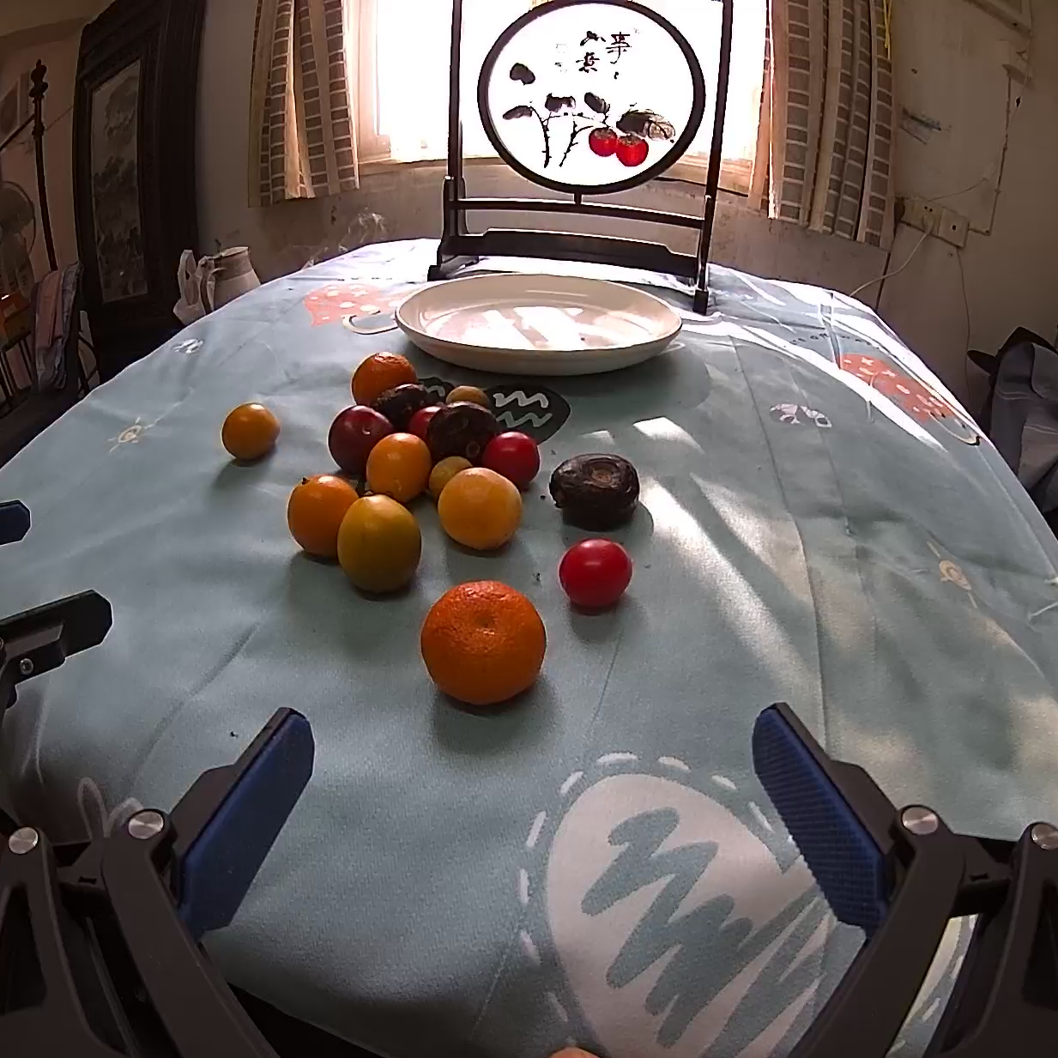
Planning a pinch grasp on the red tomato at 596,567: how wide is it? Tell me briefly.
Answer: Measured across, the red tomato at 596,567 comes to 1.2 inches.
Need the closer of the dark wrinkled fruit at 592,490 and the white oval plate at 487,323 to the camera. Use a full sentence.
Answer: Looking at the dark wrinkled fruit at 592,490 and the white oval plate at 487,323, what sits nearer the lens is the dark wrinkled fruit.
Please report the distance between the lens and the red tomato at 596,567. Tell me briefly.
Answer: The red tomato at 596,567 sits 8.4 inches from the camera.
